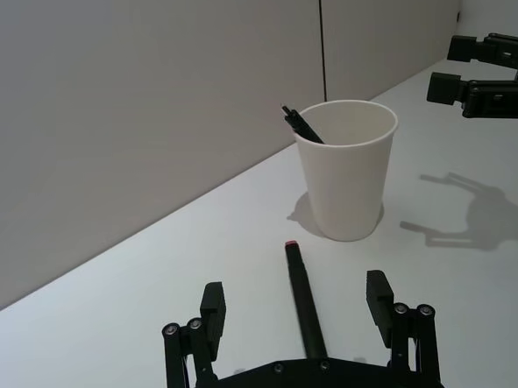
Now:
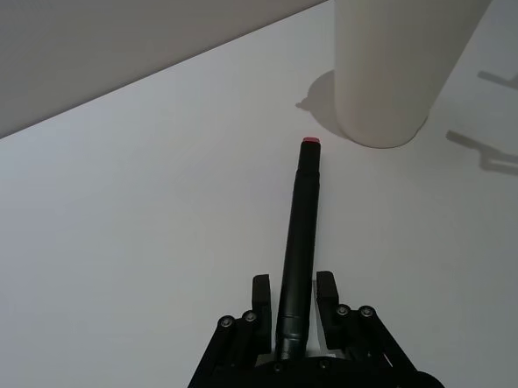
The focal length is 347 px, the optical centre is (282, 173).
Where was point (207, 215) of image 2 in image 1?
[229, 305]
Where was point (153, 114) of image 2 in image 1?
[183, 237]
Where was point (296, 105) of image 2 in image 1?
[287, 218]
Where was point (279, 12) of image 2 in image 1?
[268, 151]
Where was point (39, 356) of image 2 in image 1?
out of view
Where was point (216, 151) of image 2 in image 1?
[231, 259]
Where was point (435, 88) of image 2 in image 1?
[374, 195]
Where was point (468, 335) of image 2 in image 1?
hidden
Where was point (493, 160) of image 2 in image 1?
[435, 239]
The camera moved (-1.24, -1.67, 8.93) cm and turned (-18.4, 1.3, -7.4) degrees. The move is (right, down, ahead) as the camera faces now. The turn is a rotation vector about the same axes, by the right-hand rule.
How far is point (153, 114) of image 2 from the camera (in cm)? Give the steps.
Same point in image 1: (183, 237)
Lens distortion: small
Corrected for the turn = (183, 237) rotated by (18.4, -1.3, 7.4) degrees = (174, 111)
Disparity in x = 174 − 153 = 21 px
Pixels from centre = 174 − 282 = -108 px
Depth = (focal length × move right − pixels from centre × move ahead) ÷ disparity = (347 × (-1.24) − (-108) × 8.93) ÷ 21 = (-430.28 − (-964.44)) ÷ 21 = 534.16 ÷ 21 = 25.4 cm
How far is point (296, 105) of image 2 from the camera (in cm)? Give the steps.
Same point in image 1: (287, 218)
Lens distortion: small
Corrected for the turn = (287, 218) rotated by (18.4, -1.3, 7.4) degrees = (280, 106)
Disparity in x = 280 − 296 = -16 px
Pixels from centre = 280 − 282 = -2 px
Depth = (focal length × move right − pixels from centre × move ahead) ÷ disparity = (347 × (-1.24) − (-2) × 8.93) ÷ (-16) = (-430.28 − (-17.86)) ÷ (-16) = -412.42 ÷ (-16) = 25.8 cm
